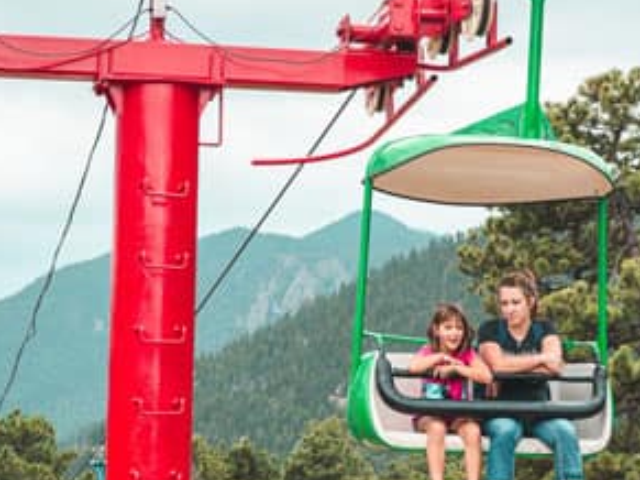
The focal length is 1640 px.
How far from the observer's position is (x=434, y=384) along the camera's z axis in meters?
10.0

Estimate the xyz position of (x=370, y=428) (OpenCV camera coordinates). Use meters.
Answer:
(0.29, 1.07, 9.26)

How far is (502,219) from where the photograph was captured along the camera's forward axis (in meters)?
28.9

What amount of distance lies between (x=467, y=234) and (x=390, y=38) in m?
20.7

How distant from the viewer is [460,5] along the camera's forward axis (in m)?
10.0

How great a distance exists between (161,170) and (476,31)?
2.07 metres

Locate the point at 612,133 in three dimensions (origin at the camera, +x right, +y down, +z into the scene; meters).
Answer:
(4.99, -1.81, 28.33)

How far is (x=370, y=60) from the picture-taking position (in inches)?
402

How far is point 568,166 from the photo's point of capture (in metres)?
8.88

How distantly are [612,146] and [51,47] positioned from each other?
64.8 ft

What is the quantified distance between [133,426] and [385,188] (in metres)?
1.99

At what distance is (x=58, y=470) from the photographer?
47.1 m

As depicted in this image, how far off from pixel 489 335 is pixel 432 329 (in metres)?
0.37

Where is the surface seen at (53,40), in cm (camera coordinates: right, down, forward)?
(-158, -118, 978)

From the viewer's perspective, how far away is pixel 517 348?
996 cm

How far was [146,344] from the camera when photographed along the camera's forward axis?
9.44 metres

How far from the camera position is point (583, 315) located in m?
25.5

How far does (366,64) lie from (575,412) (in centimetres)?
251
